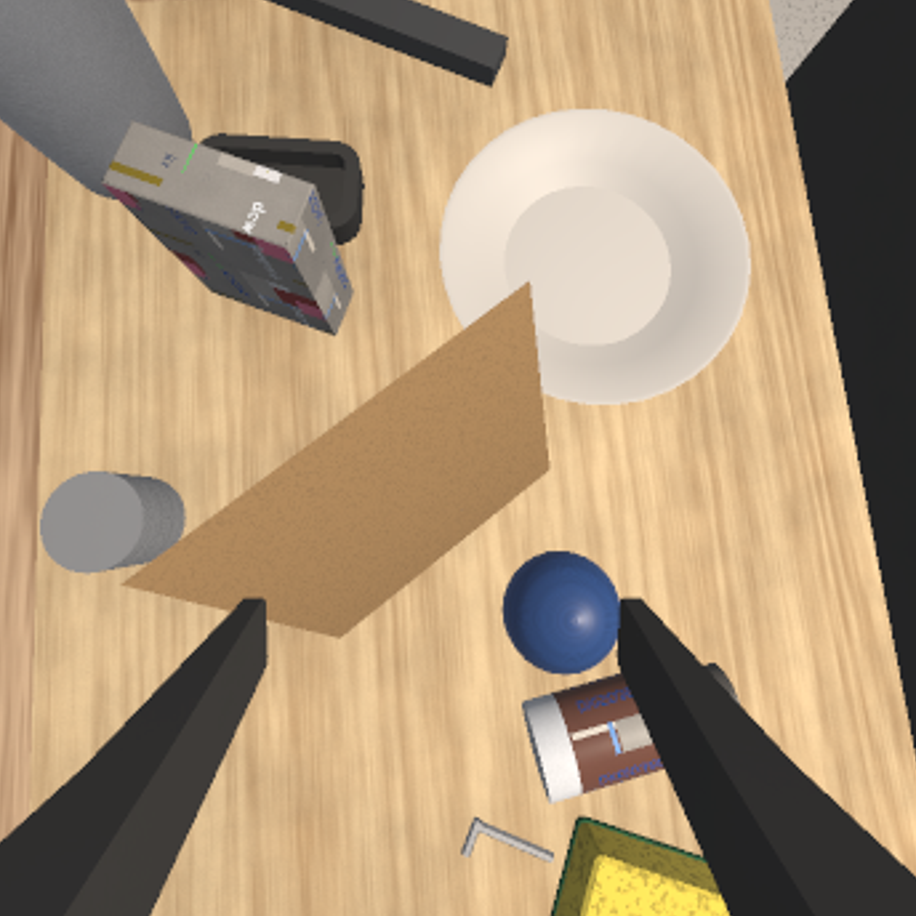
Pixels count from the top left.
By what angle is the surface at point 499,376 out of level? 71°
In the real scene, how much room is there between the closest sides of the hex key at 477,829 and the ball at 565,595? 84 millimeters
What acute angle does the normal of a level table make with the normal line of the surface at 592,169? 26°
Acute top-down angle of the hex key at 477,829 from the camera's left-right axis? 23°
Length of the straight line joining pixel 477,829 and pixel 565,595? 132 millimeters
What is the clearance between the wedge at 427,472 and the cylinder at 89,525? 49 millimeters
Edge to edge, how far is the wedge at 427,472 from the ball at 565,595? 32 millimeters
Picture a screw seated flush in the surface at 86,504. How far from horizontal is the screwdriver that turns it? 90°
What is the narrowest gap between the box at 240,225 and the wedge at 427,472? 74 millimeters
